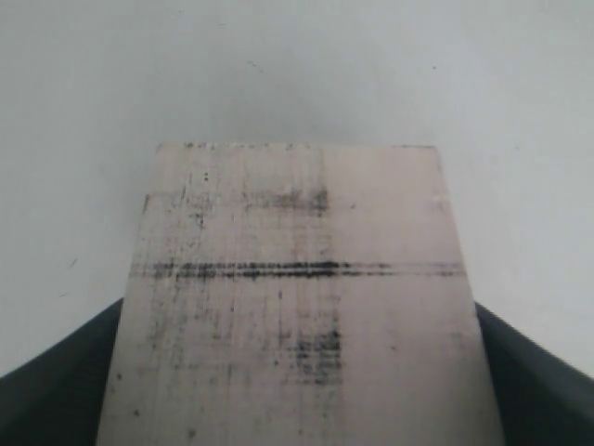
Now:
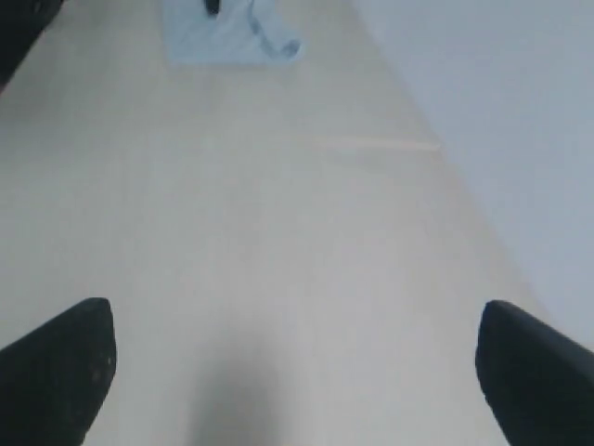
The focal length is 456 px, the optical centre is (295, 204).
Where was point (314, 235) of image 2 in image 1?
out of view
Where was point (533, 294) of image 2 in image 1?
out of view
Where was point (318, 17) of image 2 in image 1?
out of view
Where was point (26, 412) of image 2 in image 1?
on the gripper
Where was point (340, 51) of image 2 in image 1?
out of view
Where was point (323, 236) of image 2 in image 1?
out of view
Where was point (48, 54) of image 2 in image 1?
out of view
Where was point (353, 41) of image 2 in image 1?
out of view
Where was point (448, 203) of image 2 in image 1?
out of view
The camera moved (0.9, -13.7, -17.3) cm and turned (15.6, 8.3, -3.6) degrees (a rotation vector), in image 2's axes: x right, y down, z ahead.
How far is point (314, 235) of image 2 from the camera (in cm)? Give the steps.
In image 1: out of view, so can't triangulate
Estimated depth ≈ 45.1 cm
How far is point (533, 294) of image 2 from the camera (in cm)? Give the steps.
In image 1: out of view, so can't triangulate
Estimated depth ≈ 47.8 cm
